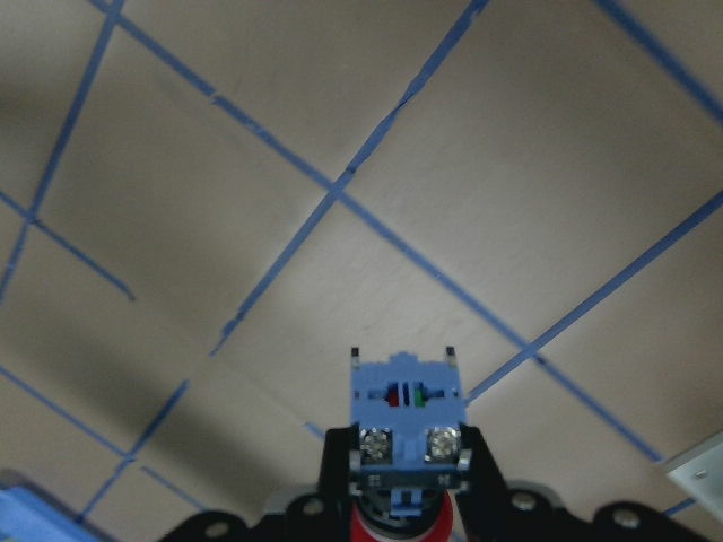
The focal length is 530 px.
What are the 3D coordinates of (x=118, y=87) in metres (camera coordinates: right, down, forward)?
(-0.219, -0.164, 0.467)

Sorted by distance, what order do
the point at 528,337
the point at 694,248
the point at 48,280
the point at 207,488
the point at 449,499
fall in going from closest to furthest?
the point at 449,499
the point at 694,248
the point at 528,337
the point at 48,280
the point at 207,488

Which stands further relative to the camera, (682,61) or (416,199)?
(416,199)

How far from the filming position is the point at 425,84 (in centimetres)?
41.5

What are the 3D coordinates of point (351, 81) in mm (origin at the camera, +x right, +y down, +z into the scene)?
(-10, -153, 425)

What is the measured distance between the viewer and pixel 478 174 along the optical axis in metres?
0.438

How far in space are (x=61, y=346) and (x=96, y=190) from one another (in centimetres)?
22.5

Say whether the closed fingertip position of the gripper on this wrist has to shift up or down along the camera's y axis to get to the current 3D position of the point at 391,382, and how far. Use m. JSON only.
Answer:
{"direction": "up", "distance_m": 0.026}

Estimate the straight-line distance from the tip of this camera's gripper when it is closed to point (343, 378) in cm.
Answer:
41.2

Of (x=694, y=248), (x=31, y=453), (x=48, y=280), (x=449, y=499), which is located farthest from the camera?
(x=31, y=453)

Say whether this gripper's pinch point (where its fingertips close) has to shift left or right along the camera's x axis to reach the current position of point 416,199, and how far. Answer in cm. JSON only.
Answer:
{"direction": "right", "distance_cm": 3.4}

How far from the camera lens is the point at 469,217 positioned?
0.457m

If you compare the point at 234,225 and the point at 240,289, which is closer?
the point at 234,225

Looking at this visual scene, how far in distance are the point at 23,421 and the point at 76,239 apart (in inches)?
13.01

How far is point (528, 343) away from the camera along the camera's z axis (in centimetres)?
50.2

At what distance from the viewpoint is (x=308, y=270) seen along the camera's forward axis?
0.514 m

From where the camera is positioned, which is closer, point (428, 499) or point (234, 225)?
point (428, 499)

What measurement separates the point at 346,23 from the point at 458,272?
23.1cm

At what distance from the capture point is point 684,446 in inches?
20.45

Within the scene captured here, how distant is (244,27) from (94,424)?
1.768ft

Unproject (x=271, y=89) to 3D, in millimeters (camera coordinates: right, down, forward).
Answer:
(-77, -152, 441)

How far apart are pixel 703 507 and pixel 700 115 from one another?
0.412 m

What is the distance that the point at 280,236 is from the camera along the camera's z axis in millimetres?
503

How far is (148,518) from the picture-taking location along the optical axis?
757mm

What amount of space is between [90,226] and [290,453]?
342 mm

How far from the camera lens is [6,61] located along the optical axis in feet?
1.567

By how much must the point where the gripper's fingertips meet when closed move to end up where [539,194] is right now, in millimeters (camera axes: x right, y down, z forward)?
(134, -121, 276)
